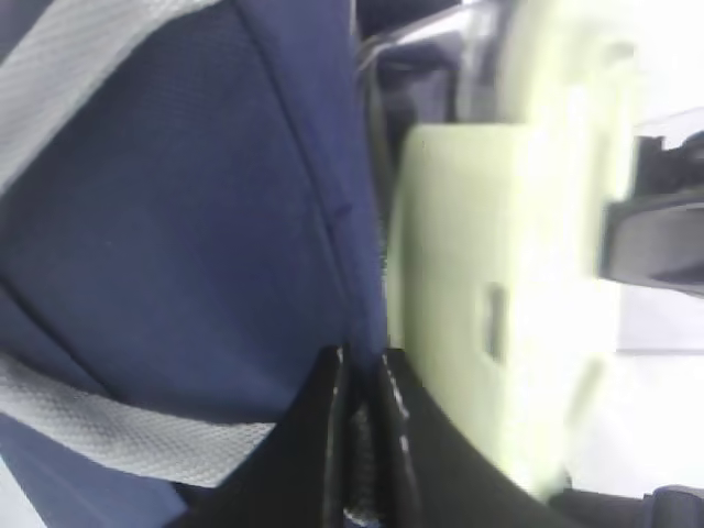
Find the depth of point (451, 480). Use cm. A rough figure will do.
7

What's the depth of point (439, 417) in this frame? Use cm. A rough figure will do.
9

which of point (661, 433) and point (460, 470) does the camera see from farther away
point (661, 433)

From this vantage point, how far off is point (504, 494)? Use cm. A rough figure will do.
7

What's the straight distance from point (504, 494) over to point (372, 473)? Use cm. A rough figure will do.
4

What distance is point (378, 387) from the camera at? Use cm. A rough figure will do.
10

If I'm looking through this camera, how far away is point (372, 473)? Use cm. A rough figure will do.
10

